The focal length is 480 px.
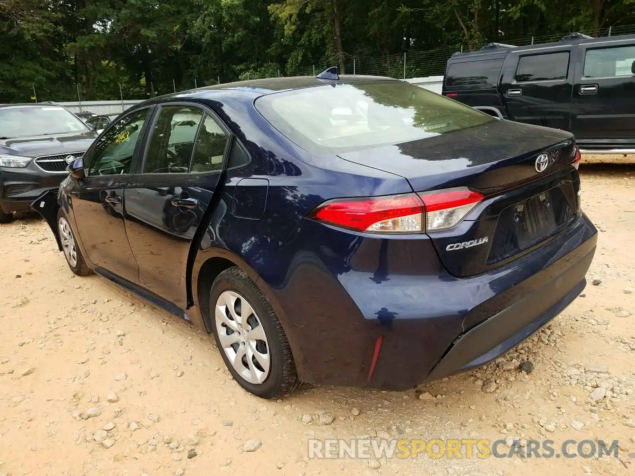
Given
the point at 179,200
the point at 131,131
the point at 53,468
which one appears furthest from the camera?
the point at 131,131

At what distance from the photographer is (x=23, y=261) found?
5391 mm

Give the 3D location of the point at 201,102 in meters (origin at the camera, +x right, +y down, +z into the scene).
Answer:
(-0.68, -0.79, 2.81)

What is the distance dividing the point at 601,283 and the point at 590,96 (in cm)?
459

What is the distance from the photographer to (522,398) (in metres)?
2.51

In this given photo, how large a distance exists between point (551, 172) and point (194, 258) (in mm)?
1903

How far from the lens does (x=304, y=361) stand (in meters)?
2.26

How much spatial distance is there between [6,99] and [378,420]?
109ft

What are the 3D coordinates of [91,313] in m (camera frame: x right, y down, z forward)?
(-1.85, 0.62, 3.94)

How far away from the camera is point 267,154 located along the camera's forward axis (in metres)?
2.31

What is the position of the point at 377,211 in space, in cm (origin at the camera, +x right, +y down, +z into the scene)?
(24, -10, 191)

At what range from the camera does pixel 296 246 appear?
2104 mm

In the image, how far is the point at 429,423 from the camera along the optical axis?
7.89 feet

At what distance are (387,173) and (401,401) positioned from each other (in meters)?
1.31

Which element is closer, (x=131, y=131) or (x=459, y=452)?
(x=459, y=452)

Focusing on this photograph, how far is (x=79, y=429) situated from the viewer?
2570mm

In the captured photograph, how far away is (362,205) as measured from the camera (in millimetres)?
1934

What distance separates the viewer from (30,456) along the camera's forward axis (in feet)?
7.88

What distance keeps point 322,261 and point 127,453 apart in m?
1.39

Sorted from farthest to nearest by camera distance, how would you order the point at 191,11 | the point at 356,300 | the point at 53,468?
the point at 191,11 > the point at 53,468 > the point at 356,300

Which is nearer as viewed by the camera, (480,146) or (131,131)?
(480,146)

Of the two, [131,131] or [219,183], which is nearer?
[219,183]

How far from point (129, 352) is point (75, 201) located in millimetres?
1490
